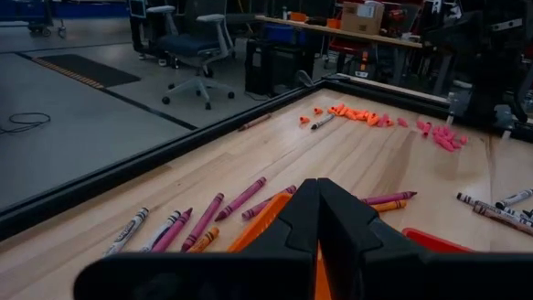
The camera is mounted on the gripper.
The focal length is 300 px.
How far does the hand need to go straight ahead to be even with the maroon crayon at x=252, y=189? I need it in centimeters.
About 21.8 centimeters.
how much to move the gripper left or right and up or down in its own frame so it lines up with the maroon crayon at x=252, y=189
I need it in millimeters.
61 millimeters to the left; 119 millimeters down.
